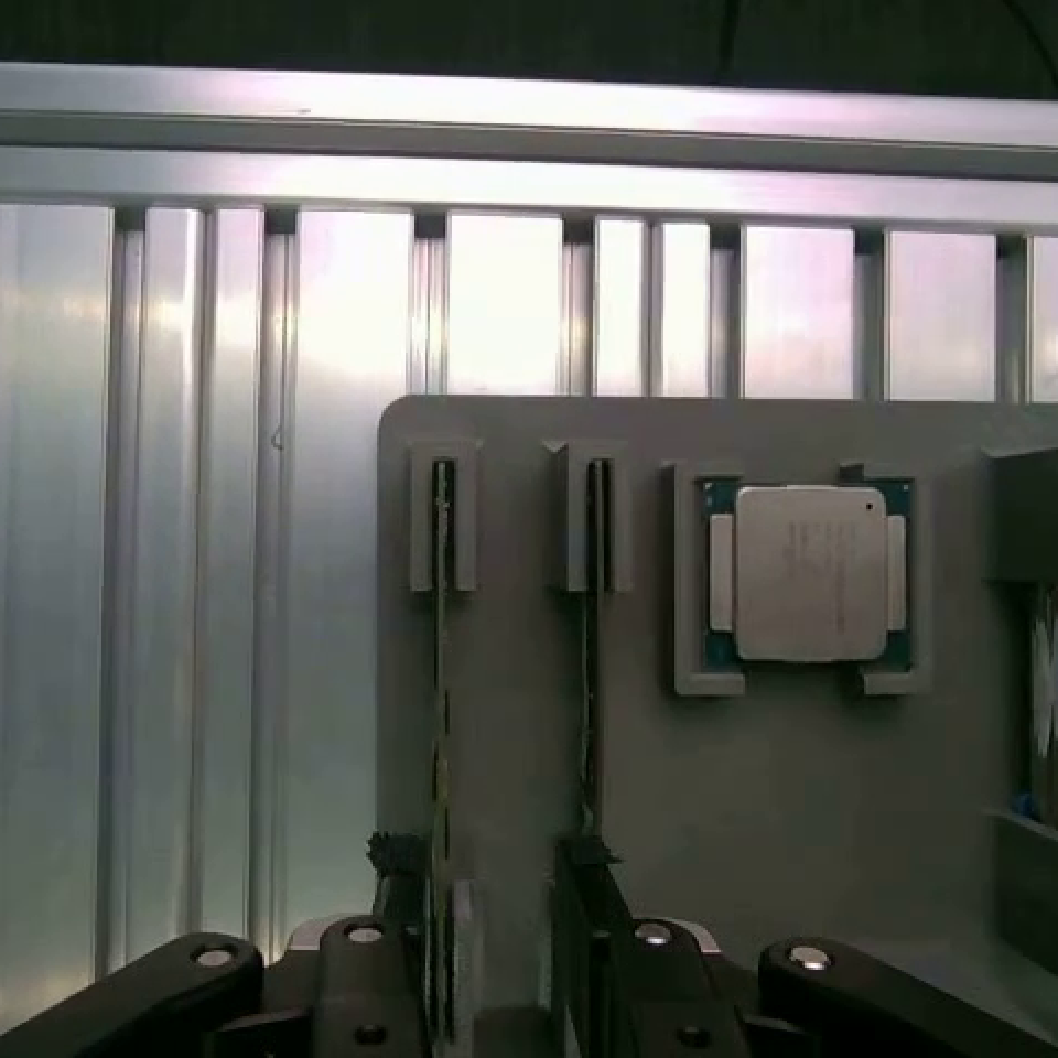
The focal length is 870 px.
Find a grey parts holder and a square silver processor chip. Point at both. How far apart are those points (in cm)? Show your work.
Grey parts holder: pixel (801, 803), depth ≈ 22.3 cm
Square silver processor chip: pixel (812, 541), depth ≈ 21.1 cm
Difference across the image ≈ 6.8 cm
Depth difference = 22.3 - 21.1 = 1.2 cm
Distance = √(difference across the image² + depth difference²) = √(6.8² + 1.2²) = 6.9 cm
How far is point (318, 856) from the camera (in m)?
0.23
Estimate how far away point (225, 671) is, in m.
0.23
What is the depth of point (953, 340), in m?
0.23
